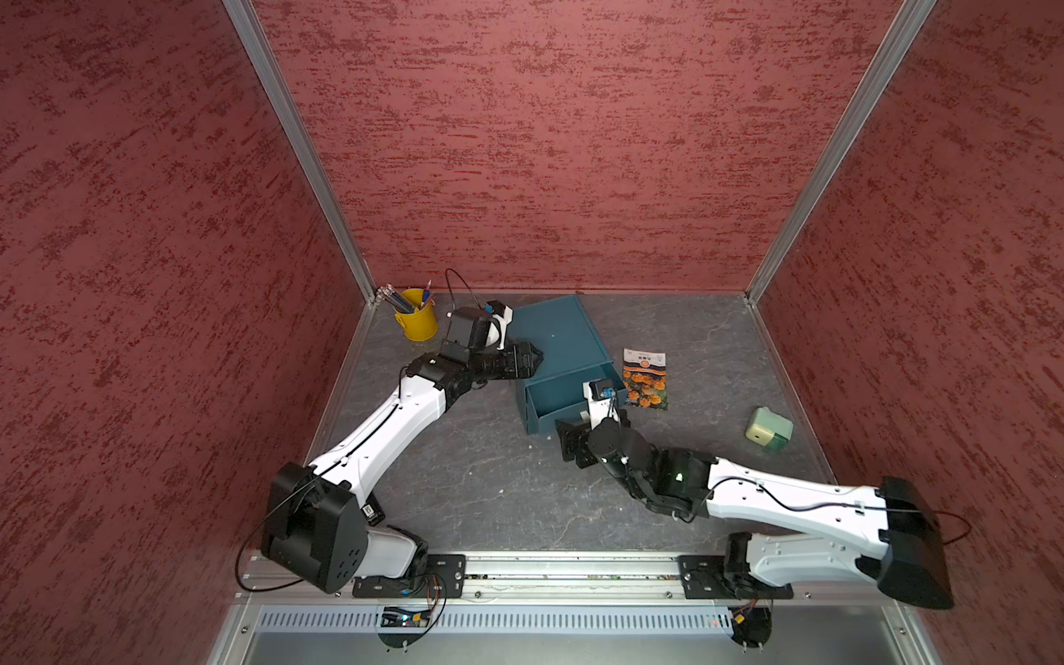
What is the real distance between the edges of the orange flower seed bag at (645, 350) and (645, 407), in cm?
16.2
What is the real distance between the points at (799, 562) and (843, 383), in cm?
51.5
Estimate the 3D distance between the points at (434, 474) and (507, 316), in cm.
40.2
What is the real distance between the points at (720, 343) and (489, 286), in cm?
70.6
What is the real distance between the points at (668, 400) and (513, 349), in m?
0.476
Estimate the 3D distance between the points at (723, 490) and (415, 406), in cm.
40.7
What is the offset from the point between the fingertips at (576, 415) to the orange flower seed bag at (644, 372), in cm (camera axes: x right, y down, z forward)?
20.3, -5.1, 30.0
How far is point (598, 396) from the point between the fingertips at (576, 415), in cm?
13.5
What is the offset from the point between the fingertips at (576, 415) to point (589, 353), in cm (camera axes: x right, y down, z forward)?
3.2, -11.4, 6.5
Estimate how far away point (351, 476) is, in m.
0.435
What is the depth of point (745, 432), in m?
0.936
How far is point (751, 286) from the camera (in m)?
1.247
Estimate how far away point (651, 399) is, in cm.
99.9
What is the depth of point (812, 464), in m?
0.928
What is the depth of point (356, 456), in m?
0.455
